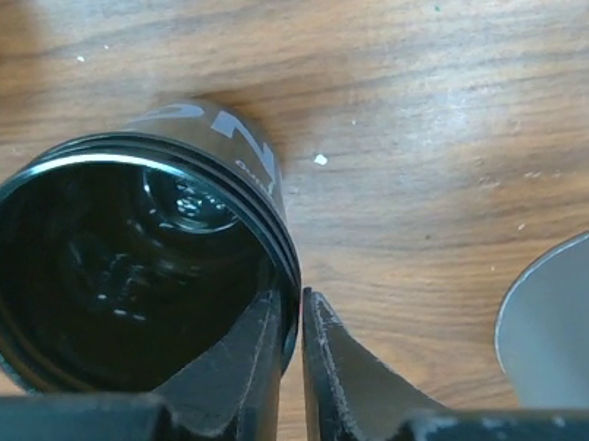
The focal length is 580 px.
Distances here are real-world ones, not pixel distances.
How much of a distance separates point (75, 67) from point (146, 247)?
0.089 meters

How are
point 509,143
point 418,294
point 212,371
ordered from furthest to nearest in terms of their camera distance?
1. point 418,294
2. point 509,143
3. point 212,371

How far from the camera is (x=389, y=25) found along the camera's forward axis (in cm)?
21.8

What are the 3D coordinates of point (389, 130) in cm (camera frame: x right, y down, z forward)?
(3.9, -3.7, 23.6)

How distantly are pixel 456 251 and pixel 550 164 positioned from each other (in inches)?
2.13

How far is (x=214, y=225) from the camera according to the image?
0.208 meters

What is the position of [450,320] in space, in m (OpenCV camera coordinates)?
(0.075, 0.048, 0.274)

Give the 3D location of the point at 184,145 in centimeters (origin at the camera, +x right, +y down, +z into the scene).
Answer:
(-2.6, -1.8, 13.7)

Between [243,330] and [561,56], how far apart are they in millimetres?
175

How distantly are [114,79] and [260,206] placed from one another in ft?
0.418

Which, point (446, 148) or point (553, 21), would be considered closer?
point (553, 21)

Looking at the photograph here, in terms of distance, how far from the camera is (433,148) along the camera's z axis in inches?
9.36

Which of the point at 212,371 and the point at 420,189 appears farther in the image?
the point at 420,189

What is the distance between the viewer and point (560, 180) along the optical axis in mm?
240

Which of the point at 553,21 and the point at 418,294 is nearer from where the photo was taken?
the point at 553,21

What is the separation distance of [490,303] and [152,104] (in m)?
0.176

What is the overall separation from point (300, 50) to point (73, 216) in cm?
10.7

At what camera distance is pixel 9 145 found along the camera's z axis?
0.249 meters

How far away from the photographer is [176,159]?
131mm

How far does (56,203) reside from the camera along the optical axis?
16.7 cm

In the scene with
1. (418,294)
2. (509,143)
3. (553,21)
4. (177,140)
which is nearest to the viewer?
(177,140)

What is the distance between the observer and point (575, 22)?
0.213 metres

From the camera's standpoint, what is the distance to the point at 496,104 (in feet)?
0.748
